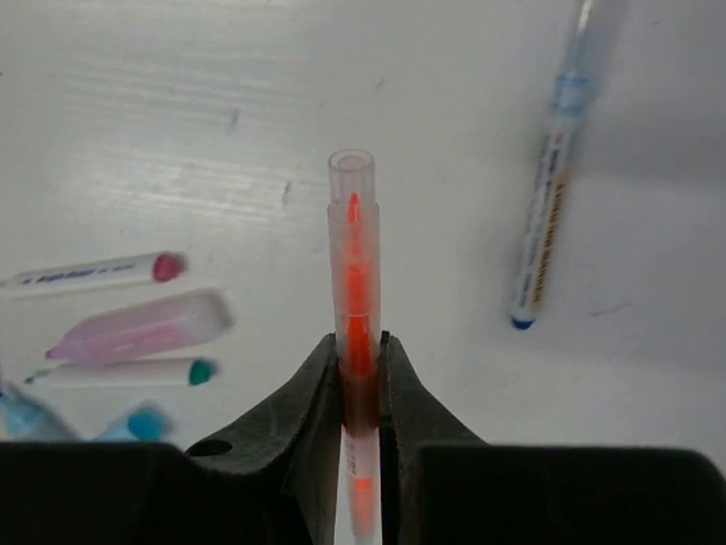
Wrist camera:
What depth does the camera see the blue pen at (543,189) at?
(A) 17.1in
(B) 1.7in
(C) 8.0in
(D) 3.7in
(C) 8.0in
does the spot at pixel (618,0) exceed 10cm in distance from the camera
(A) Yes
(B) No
(A) Yes
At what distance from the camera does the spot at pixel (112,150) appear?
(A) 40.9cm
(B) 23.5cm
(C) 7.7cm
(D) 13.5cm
(B) 23.5cm
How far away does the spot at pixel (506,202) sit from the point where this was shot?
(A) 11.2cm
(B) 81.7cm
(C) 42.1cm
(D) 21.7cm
(D) 21.7cm
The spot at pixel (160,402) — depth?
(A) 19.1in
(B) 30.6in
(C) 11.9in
(C) 11.9in
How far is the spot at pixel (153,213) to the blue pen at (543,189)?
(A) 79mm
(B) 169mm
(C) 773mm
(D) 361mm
(B) 169mm
